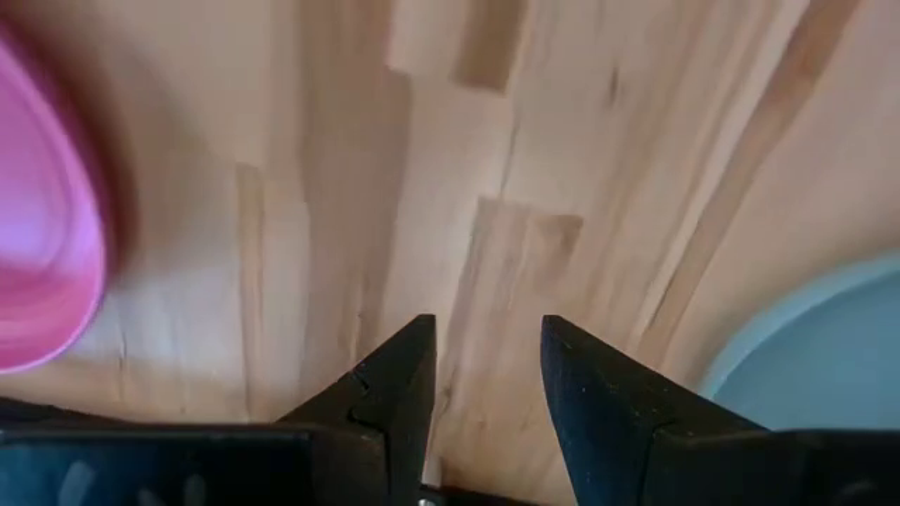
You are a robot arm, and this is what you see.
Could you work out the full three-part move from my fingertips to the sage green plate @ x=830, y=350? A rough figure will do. right 16 cm / down 6 cm / forward 8 cm
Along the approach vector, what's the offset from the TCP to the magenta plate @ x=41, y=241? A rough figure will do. 10 cm
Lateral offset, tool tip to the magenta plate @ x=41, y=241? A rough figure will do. left 20 cm
